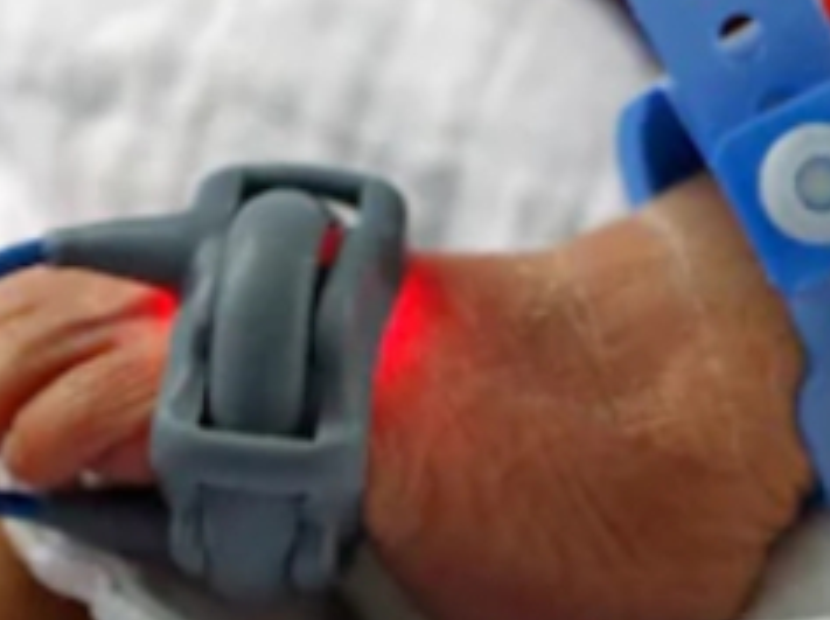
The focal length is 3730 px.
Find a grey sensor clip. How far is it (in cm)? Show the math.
Pixel: (253, 376)
Edges: (218, 593), (288, 166)
Size in pixels = √((288 − 218)² + (593 − 166)²) = 433 px
True size ≈ 3.4 cm
Distance from the camera = focal length × true size / size in pixels = 3730 × 3.4 / 433 = 29.3 cm
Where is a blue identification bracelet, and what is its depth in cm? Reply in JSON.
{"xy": [796, 166], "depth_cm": 30.9}
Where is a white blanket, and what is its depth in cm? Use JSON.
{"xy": [47, 103], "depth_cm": 36.7}
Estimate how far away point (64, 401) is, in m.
0.305
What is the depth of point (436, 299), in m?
0.310
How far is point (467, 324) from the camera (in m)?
0.312
